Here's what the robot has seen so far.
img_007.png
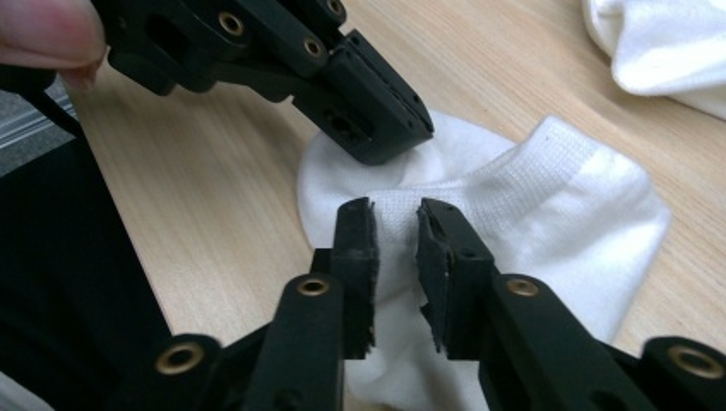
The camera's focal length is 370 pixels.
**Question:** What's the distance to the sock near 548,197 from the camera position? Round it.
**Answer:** 10 cm

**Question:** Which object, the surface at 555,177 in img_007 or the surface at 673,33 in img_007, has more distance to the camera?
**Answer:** the surface at 673,33 in img_007

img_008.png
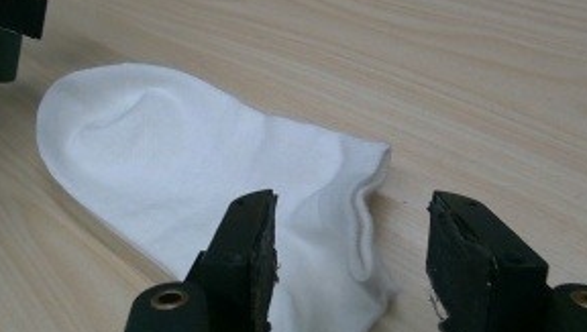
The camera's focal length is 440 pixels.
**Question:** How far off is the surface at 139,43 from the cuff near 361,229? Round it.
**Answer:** 19 cm

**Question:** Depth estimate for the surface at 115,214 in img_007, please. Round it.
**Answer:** 22 cm

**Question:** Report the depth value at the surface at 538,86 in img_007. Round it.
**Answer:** 15 cm

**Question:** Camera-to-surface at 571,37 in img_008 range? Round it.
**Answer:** 21 cm

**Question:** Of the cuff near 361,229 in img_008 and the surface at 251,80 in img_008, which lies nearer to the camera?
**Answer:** the cuff near 361,229 in img_008

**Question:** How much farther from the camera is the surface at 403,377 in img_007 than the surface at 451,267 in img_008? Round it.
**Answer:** 2 cm

